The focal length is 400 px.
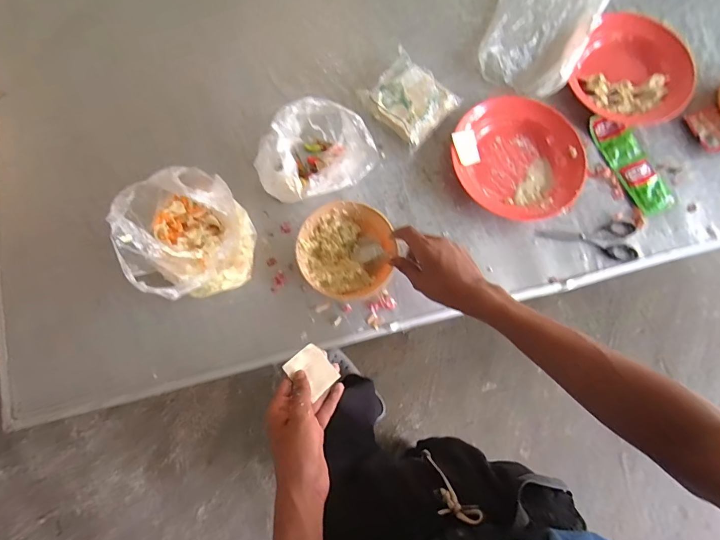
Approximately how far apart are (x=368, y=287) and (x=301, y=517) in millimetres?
311

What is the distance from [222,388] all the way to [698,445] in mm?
1217

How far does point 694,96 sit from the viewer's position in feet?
2.34

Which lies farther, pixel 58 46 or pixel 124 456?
pixel 124 456

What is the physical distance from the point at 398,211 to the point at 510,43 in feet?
1.17

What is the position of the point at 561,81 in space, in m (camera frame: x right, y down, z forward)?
(0.324, -0.305, 0.668)

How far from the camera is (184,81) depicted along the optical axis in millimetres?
669

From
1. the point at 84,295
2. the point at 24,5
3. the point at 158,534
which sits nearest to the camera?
the point at 84,295

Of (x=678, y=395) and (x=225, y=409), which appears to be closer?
(x=678, y=395)

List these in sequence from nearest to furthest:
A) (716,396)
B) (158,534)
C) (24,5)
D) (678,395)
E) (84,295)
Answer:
(678,395) → (84,295) → (24,5) → (158,534) → (716,396)

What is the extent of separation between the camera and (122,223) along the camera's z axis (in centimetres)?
47.7

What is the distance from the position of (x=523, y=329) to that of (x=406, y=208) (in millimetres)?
278

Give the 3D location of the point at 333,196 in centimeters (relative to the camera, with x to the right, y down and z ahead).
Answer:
(-4.4, -11.9, 65.0)

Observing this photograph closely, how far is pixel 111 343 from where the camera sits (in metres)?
0.57

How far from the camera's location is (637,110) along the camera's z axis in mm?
709

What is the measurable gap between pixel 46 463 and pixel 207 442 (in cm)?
48.1

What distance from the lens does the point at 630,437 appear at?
39.8 cm

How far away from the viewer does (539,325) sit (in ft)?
1.46

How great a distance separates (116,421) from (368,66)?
1239mm

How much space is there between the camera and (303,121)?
1.627ft

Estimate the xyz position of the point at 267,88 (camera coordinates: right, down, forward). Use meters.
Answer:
(-0.159, -0.309, 0.676)

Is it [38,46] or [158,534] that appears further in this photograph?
[158,534]

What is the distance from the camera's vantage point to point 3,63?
2.085 ft
